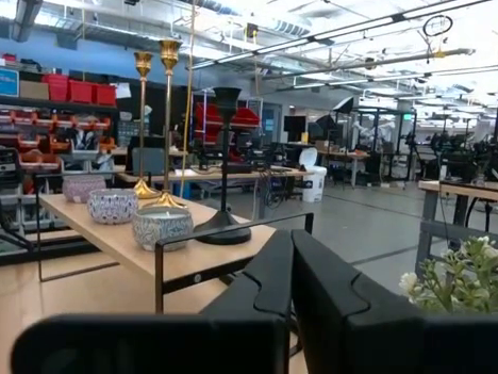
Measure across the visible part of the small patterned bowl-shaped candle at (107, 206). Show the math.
True span ≈ 5.7 cm
Edge pixels: (87, 206), (136, 206)
Apparent span = 136 - 87 = 49 px
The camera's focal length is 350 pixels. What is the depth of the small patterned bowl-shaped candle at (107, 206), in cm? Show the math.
Distance from the camera = focal length × true span / apparent span = 350 × 5.7 / 49 = 40.7 cm
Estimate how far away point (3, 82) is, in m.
1.890
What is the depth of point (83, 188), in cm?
51.8
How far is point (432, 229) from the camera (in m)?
2.468
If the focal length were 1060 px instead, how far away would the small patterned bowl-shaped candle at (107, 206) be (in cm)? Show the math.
Distance from the camera = focal length × true span / apparent span = 1060 × 5.7 / 49 = 123.3 cm
